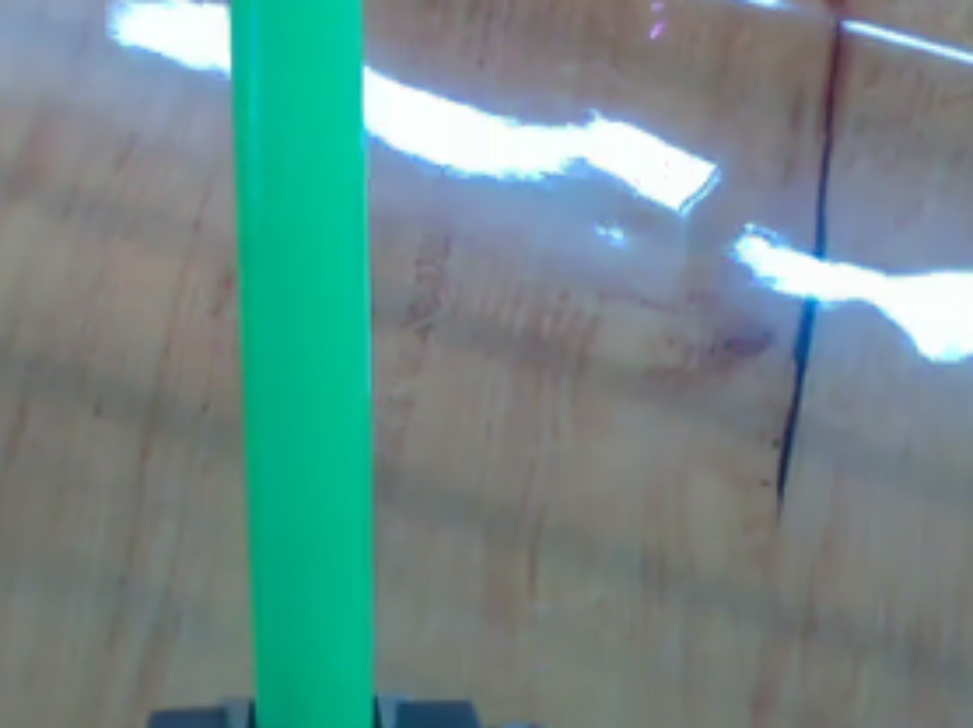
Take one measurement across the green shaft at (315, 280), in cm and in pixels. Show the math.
True span ≈ 1.1 cm
Opposite edges: (243, 283), (365, 279)
Span in pixels = sqrt((365 - 243)^2 + (283 - 279)^2) = 122 px
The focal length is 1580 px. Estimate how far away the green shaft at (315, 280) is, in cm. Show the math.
Distance from the camera = focal length * true span / span in pixels = 1580 * 1.1 / 122 = 14.2 cm
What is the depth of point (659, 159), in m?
0.367
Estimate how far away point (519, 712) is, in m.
0.317
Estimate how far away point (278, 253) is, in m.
0.141
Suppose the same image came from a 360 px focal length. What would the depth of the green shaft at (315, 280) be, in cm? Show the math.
Distance from the camera = focal length * true span / span in pixels = 360 * 1.1 / 122 = 3.2 cm
